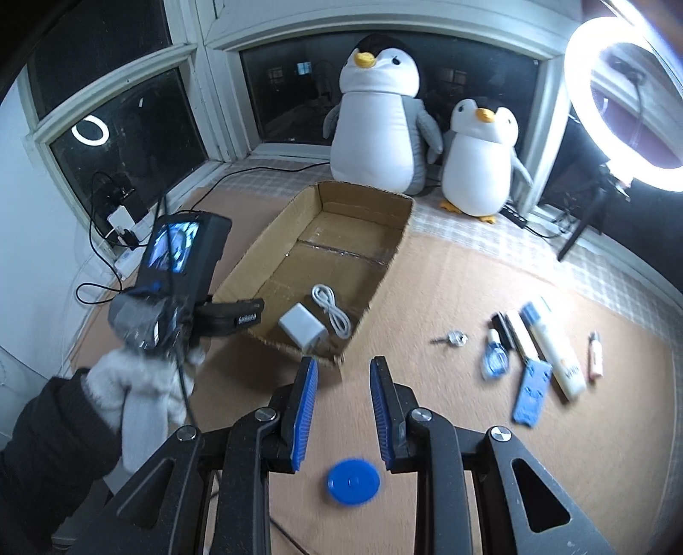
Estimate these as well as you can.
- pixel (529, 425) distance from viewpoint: 0.22 m
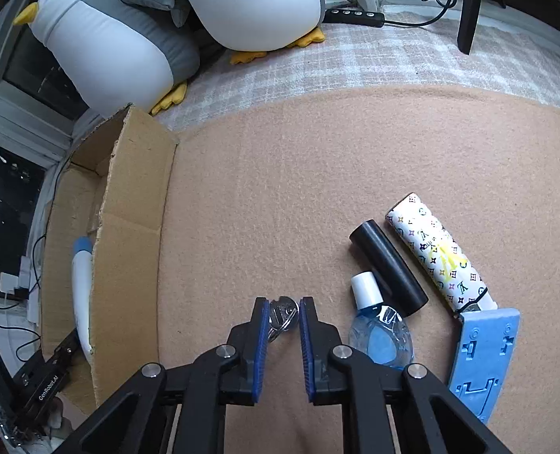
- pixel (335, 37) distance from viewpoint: 0.19 m
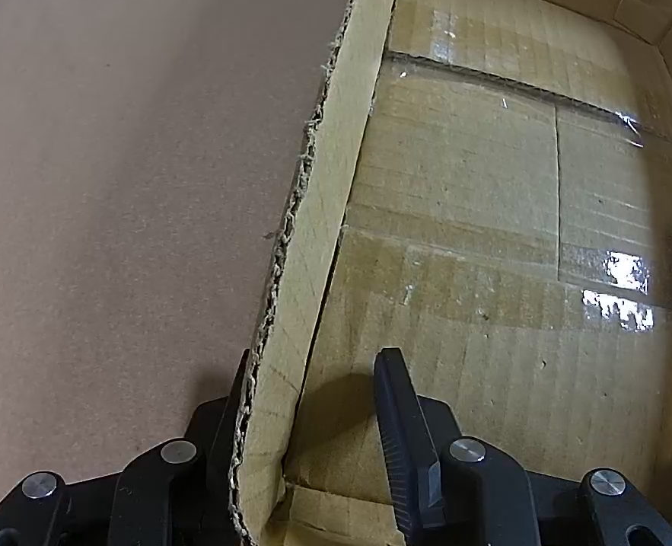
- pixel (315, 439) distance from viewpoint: 0.13 m
